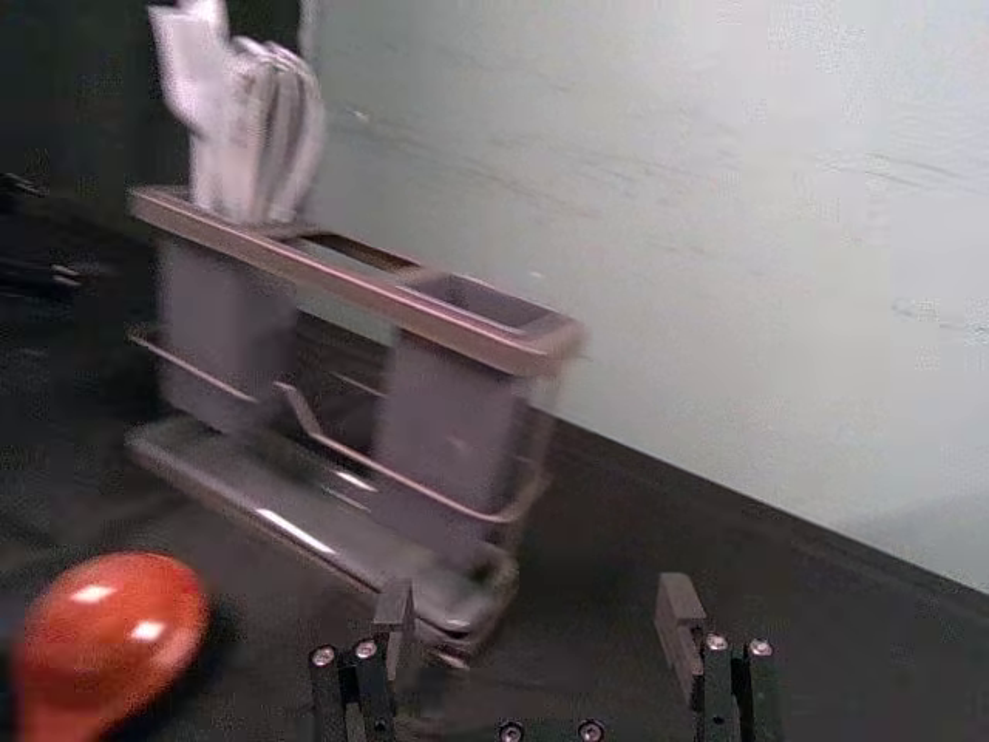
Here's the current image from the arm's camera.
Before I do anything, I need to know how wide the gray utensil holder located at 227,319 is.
2.7 inches
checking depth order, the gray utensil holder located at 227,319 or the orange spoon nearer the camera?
the orange spoon
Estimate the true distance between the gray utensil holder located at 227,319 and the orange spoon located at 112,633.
6.0 inches
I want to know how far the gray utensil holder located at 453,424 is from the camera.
10.5 inches
